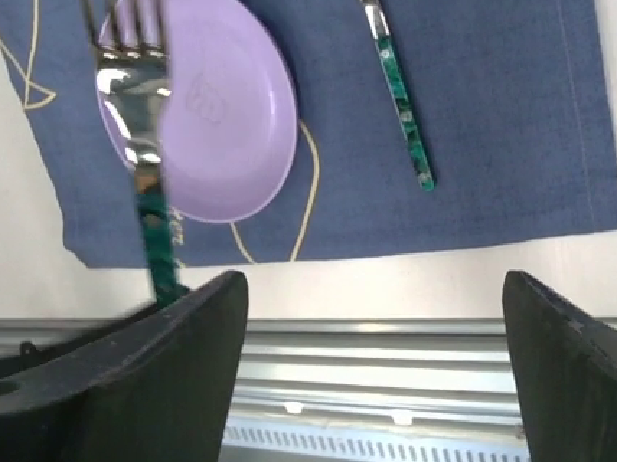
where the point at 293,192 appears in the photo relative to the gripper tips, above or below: Above.
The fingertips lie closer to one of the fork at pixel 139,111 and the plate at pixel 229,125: the fork.
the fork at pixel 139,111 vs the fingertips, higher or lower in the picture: Higher.
